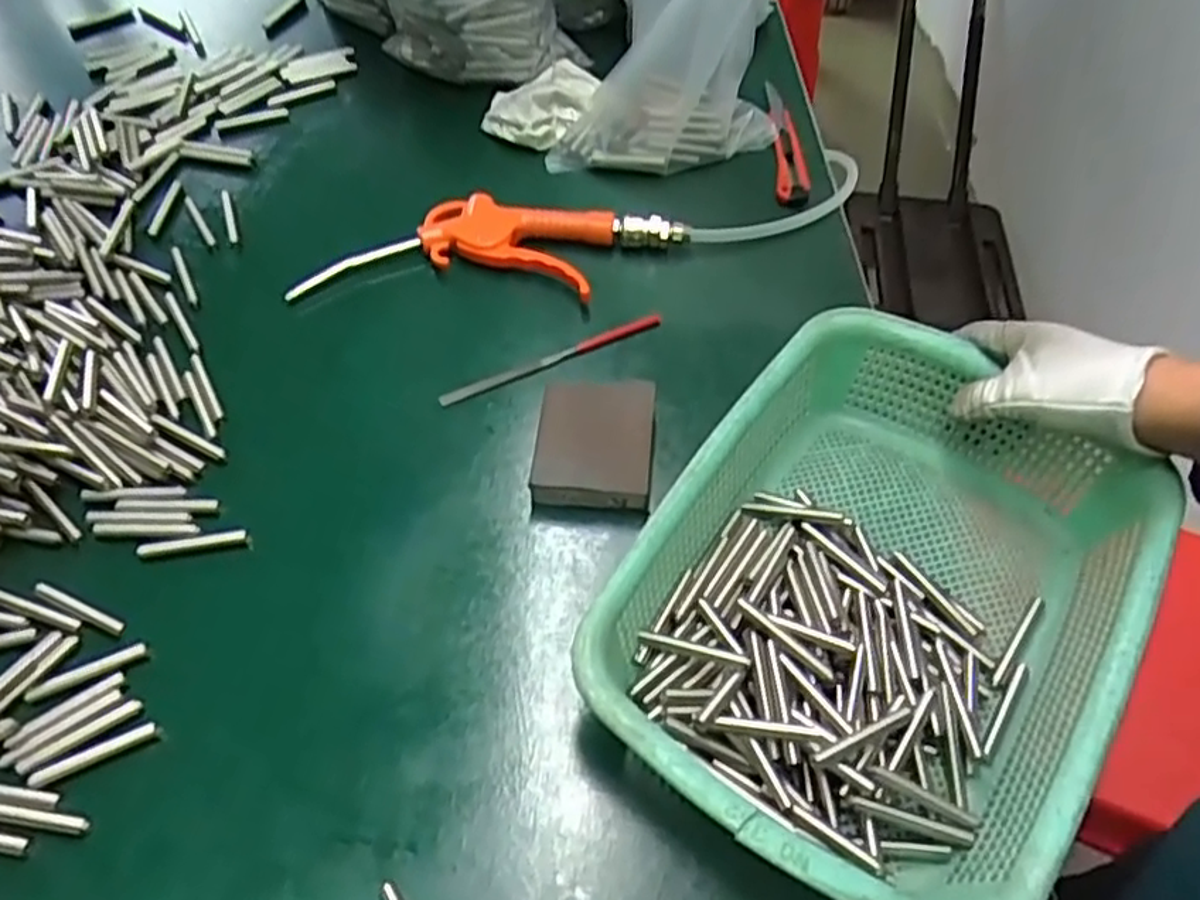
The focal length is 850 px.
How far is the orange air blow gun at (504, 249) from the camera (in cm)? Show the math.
Opposite edges: (284, 297), (688, 231)
Actual span ≈ 29.3 cm
Apparent span = √((688 - 284)² + (297 - 231)²) = 409 px
Depth = focal length × actual span / apparent span = 850 × 29.3 / 409 = 60.9 cm
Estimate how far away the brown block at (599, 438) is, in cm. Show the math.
Opposite edges: (592, 382), (592, 509)
Actual span ≈ 7.7 cm
Apparent span = 509 - 382 = 127 px
Depth = focal length × actual span / apparent span = 850 × 7.7 / 127 = 51.5 cm
